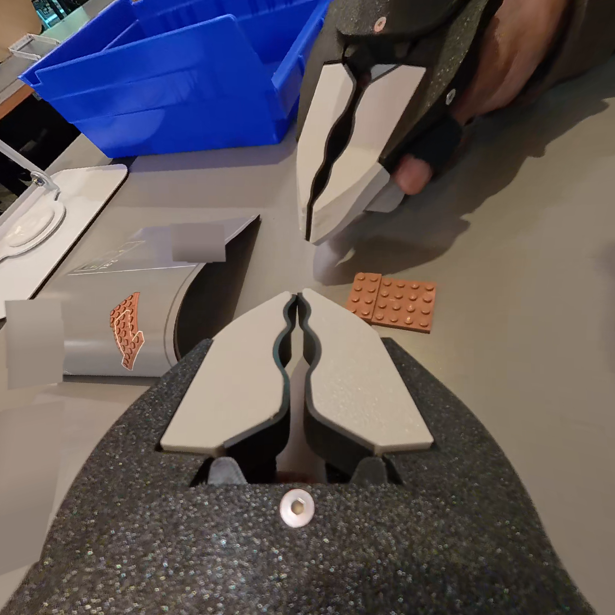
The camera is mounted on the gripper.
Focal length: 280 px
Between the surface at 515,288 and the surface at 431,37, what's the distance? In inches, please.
5.0
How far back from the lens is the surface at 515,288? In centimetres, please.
16.0
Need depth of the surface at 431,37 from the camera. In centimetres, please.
12.7
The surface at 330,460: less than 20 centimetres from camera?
Yes.
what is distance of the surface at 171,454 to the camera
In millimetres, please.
61
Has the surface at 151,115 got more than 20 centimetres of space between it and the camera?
Yes.
